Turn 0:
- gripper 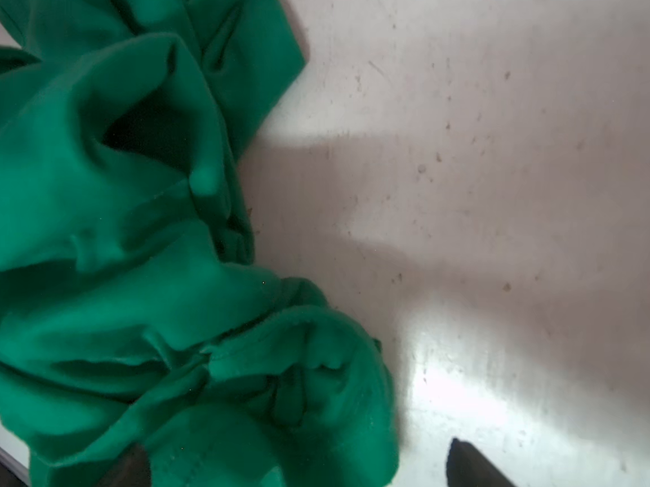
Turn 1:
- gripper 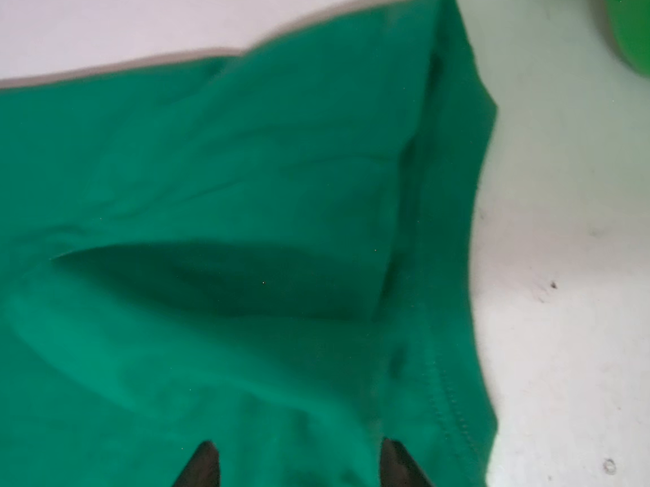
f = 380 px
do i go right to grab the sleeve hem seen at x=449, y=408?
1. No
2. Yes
2
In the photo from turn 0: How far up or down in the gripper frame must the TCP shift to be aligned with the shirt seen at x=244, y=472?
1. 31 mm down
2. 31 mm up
1
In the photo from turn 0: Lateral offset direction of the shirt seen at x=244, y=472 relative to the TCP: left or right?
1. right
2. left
2
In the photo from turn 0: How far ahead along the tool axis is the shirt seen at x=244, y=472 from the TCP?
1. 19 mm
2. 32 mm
1
